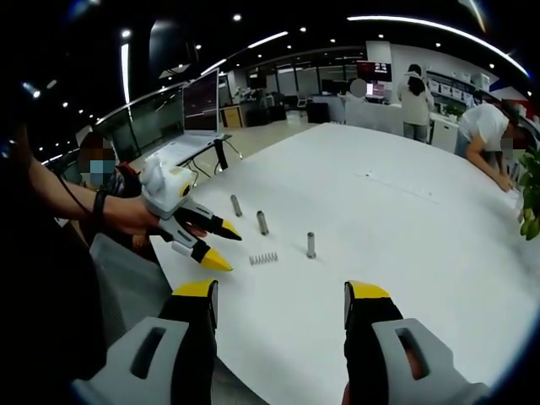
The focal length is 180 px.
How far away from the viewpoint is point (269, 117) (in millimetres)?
4776

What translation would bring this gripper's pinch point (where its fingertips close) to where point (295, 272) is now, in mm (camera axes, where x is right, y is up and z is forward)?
(28, -53, 165)

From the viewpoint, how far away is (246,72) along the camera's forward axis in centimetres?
474.1

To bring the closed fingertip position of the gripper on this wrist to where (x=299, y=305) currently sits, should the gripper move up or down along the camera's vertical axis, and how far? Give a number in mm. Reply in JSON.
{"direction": "down", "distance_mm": 90}

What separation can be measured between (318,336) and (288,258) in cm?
15.2

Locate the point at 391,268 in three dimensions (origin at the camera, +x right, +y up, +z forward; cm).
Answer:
(20.1, -11.0, 25.5)

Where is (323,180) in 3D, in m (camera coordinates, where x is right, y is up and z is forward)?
(0.138, 0.077, 0.513)

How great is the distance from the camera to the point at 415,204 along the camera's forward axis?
36.4 centimetres

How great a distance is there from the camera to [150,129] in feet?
14.138

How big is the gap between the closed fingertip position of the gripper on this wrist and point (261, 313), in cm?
15.5

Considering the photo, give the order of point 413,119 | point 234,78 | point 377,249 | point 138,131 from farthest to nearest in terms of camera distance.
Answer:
point 234,78 > point 138,131 > point 413,119 > point 377,249

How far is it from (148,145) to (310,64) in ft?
18.869

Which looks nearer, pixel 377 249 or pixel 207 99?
pixel 377 249

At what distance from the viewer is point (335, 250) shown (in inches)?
12.34

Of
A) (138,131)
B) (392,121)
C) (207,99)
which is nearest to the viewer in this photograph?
(207,99)

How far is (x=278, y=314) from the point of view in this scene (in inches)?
9.22

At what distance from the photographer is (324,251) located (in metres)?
0.317

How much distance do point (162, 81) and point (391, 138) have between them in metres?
6.486

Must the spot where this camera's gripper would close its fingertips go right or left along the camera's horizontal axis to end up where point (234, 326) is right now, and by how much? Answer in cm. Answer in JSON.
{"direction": "left", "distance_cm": 6.8}

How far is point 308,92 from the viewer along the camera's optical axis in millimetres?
4719

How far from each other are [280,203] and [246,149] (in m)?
2.991

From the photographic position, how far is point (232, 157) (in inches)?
122.21

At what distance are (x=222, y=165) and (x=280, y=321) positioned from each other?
2.436 ft

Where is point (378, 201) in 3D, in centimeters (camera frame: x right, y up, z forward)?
(25.6, 1.3, 40.1)

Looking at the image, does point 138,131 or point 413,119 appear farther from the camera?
point 138,131

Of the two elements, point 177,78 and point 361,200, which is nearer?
point 361,200

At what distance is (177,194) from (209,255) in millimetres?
99
